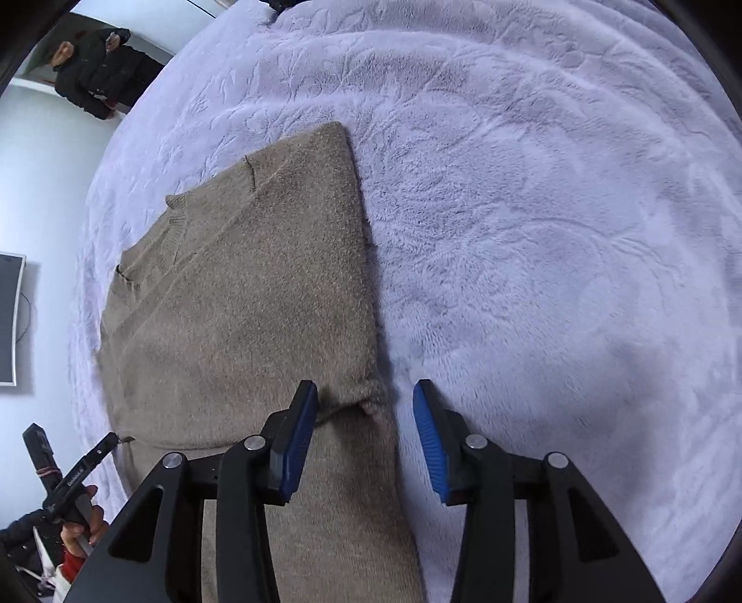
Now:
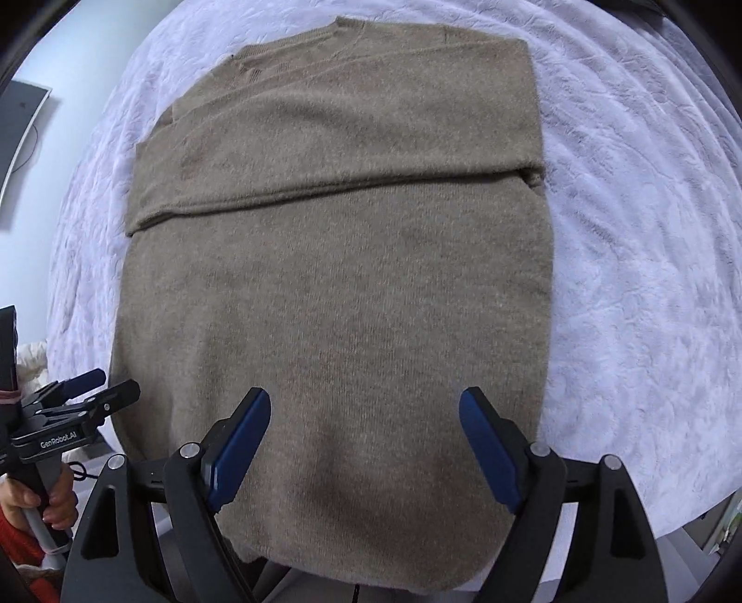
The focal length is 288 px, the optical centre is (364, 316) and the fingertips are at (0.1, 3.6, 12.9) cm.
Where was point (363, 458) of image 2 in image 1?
out of view
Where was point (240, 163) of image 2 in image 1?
[153, 407]
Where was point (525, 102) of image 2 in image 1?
[334, 271]
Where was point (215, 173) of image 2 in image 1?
[144, 412]
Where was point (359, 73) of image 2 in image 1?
[185, 293]
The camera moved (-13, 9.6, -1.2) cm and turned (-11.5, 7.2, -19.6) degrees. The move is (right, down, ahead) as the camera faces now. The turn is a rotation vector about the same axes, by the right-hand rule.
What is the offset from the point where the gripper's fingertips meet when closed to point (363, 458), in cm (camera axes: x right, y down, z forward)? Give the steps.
In image 1: out of view, so can't triangulate
Depth ≈ 15.4 cm
Right of the camera ≈ 0.0 cm
Down from the camera ≈ 8.3 cm
From the fingertips = (right, down, depth) − fingertips = (0.0, 8.3, 15.4) − (0.1, 3.6, 12.9) = (-0.1, 4.7, 2.5) cm
Between the fingers? no
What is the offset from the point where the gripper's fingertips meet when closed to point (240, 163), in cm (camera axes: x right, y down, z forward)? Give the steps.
In image 1: (153, 407)
Lens distortion: too large to triangulate
Depth ≈ 19.4 cm
Right of the camera ≈ -10.0 cm
Down from the camera ≈ -12.4 cm
From the fingertips = (right, down, depth) − fingertips = (-10.0, -12.4, 19.4) − (0.1, 3.6, 12.9) = (-10.1, -16.0, 6.5) cm
Between the fingers? no
